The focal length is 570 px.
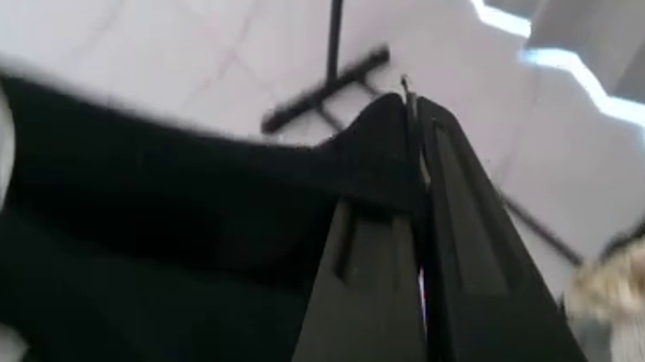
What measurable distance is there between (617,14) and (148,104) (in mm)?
1142

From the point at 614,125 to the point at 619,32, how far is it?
232 millimetres

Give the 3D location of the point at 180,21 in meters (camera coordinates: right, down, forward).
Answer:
(-0.372, -0.420, 1.486)

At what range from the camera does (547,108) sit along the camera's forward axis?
4.593ft

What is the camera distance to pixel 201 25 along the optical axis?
1.484 meters

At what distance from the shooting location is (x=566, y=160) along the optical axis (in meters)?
1.314

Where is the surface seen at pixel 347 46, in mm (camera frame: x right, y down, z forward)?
(67, -356, 1478)

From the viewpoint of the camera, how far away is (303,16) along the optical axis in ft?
5.028

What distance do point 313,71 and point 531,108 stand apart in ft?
1.834

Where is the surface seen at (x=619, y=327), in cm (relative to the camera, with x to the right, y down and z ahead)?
(38.7, 19.0, 73.0)

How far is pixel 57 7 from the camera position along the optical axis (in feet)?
4.852

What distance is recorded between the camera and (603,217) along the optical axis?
1.236m

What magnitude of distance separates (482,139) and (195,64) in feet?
2.375

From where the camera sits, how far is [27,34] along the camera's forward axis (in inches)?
55.93

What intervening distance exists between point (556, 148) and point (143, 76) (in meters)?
1.008

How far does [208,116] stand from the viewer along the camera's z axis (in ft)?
4.350

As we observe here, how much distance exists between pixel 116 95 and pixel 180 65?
0.168 meters

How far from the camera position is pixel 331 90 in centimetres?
136.0
